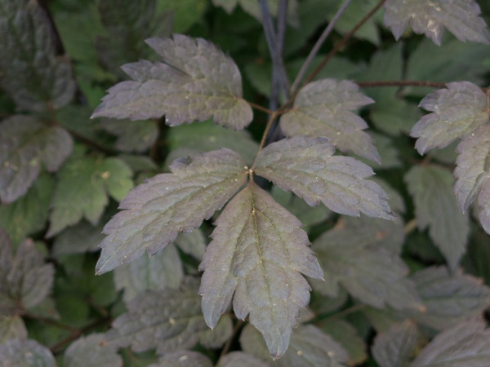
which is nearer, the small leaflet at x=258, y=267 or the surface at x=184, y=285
small leaflet at x=258, y=267
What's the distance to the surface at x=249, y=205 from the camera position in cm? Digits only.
28.7
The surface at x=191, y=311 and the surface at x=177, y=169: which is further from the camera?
surface at x=191, y=311
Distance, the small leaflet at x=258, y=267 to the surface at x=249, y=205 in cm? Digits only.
2.6
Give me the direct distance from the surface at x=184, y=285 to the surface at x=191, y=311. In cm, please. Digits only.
1.3
